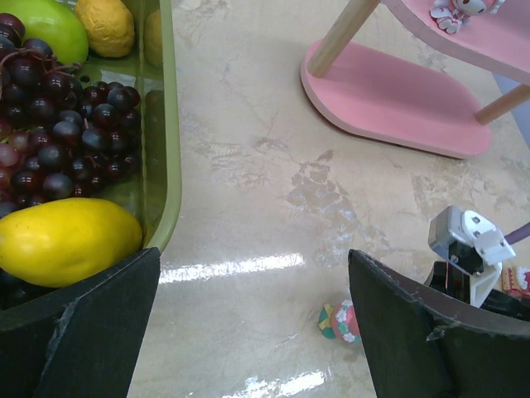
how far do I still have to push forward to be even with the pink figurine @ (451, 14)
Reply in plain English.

Estimated 0.270 m.

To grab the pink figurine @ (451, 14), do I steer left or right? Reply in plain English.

Right for the pink figurine @ (451, 14).

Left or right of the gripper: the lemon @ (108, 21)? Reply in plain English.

Confirmed: left.

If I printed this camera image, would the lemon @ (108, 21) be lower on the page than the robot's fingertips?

No.

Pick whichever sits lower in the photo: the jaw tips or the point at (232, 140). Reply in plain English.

The jaw tips are lower in the photo.

